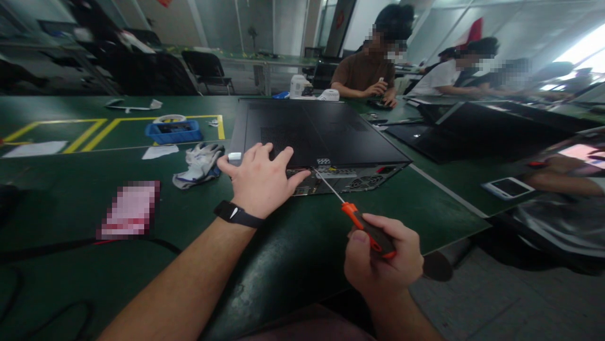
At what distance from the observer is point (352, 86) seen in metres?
1.133

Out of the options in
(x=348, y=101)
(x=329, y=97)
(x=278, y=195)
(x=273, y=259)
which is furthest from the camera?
(x=348, y=101)

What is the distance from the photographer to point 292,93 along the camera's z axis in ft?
2.979

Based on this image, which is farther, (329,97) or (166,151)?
(329,97)

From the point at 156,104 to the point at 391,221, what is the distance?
3.415ft

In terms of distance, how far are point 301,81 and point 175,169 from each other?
88.7cm

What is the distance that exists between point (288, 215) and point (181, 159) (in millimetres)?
394

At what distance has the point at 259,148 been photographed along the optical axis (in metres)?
0.253

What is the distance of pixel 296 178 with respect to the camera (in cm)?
26.0

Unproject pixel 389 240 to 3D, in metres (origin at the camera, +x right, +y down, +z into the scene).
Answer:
(0.099, 0.098, 0.159)

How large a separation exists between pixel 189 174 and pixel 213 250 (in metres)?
0.323

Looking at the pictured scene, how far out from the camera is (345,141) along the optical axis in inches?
32.67

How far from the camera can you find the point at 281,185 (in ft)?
0.711

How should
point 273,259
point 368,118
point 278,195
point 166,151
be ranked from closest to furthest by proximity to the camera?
1. point 278,195
2. point 273,259
3. point 166,151
4. point 368,118

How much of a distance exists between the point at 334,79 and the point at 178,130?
119.0 centimetres

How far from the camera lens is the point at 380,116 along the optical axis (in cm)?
86.9

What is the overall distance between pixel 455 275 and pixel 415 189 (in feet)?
3.414

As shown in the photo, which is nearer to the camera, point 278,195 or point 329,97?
point 278,195

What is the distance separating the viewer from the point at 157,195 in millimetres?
367

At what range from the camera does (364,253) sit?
0.154 meters

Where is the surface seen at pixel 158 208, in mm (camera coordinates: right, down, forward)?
(-323, 118, 353)

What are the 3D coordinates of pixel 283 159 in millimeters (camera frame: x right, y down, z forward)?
(-19, -23, 239)
